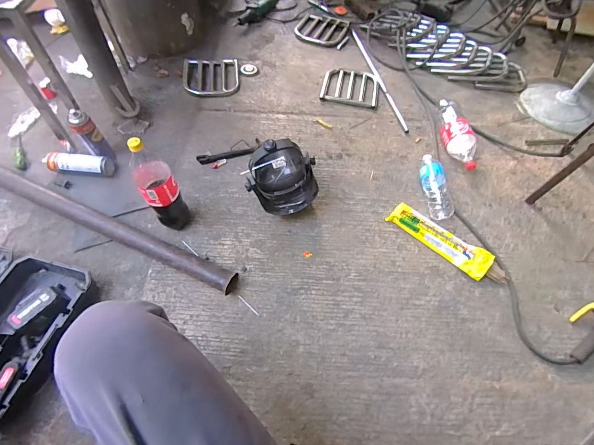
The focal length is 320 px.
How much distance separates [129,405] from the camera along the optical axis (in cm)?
37.2

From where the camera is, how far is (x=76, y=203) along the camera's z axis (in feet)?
3.329

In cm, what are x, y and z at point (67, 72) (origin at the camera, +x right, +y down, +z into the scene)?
(-100.0, -65.5, 139.5)

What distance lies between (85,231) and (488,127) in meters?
1.557

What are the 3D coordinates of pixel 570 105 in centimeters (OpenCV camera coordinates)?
(117.5, -50.1, 136.1)

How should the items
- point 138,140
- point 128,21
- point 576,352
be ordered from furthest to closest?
point 128,21
point 576,352
point 138,140

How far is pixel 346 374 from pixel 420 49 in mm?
1521

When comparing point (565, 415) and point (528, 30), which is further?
point (528, 30)

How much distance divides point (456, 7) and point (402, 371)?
185.6 cm

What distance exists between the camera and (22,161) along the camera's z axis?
1110mm

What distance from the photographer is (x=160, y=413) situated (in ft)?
1.239

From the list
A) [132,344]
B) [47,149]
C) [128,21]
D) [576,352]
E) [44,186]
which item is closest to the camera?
[132,344]

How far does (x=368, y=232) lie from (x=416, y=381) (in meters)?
0.437

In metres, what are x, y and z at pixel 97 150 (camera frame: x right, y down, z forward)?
(-0.685, -0.246, 1.098)

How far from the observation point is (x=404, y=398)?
780mm

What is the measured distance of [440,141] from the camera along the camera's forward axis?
1.233 metres

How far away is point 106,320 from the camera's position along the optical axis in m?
0.390

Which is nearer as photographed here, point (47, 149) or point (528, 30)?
point (47, 149)

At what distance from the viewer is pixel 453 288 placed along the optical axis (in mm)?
943

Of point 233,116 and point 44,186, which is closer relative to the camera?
point 44,186

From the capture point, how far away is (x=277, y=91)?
4.598 ft

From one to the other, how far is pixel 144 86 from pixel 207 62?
0.300m

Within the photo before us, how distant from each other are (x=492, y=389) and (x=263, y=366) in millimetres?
576
